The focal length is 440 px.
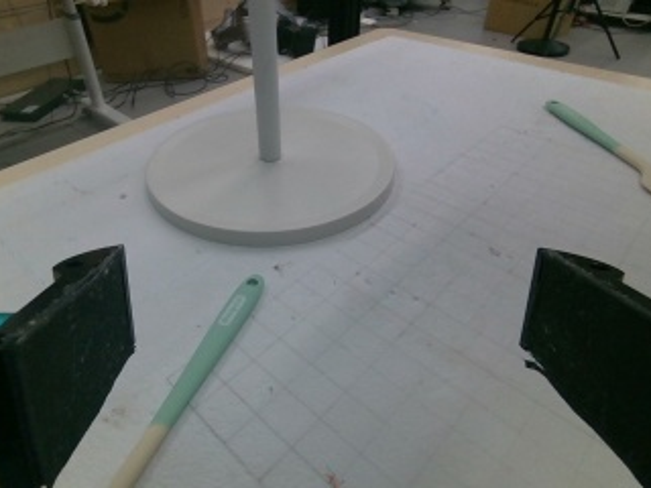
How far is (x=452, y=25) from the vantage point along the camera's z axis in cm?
283.6

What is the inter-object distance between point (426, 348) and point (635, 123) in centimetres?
37.9

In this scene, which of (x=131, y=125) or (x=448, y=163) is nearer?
(x=448, y=163)

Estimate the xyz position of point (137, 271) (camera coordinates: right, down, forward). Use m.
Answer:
(-0.124, 0.018, 0.280)

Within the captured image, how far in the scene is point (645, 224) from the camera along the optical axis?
336 mm

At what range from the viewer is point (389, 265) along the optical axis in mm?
294

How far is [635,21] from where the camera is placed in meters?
2.853

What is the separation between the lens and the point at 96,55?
2.005 meters

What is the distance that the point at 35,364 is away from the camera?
0.058 metres

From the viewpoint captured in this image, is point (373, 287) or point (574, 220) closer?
point (373, 287)

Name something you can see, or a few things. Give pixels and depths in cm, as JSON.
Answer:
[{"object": "mint-handled spatula", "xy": [202, 367], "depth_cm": 22.3}]

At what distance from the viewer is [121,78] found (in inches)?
82.36

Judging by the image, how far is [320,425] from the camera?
0.682 ft

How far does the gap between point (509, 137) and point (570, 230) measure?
0.466ft

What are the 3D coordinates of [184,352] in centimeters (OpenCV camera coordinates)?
(-7.7, 5.9, 23.4)

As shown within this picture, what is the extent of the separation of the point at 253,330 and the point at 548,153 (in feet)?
1.047

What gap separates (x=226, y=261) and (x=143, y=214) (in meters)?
0.089

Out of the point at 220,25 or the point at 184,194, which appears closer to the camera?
the point at 184,194
